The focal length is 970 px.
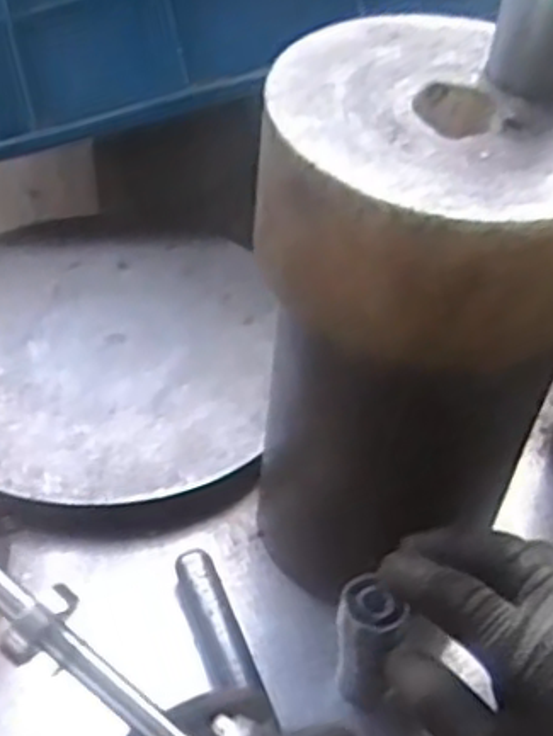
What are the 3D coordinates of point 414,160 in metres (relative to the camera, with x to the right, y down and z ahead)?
(0.049, -0.072, 0.362)

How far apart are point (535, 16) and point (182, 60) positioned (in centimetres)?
31.8

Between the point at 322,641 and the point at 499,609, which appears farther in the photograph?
the point at 322,641

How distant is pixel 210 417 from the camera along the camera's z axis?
57.8cm

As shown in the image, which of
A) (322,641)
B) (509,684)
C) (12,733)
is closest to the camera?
(509,684)

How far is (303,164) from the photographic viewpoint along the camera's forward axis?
14.04 inches

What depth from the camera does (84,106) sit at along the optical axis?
65.2 cm

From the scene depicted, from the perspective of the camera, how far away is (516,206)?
1.124 ft

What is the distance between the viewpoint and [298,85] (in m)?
0.389

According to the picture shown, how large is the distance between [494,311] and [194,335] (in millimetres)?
295

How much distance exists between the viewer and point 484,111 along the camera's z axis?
15.85 inches

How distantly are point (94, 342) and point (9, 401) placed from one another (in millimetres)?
72

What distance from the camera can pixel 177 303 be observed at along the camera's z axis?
649mm

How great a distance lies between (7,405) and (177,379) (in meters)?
0.102

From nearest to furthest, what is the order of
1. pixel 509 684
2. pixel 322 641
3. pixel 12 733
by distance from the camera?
1. pixel 509 684
2. pixel 12 733
3. pixel 322 641

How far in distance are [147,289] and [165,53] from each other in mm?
147

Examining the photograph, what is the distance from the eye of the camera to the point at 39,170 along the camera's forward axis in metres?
0.994

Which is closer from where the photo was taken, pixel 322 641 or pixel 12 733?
pixel 12 733

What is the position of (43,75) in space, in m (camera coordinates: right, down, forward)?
(-0.146, -0.180, 0.641)

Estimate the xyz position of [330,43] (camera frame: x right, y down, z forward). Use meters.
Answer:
(0.021, -0.127, 0.411)

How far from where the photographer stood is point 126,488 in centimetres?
53.1

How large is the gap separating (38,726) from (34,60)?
41.0 cm
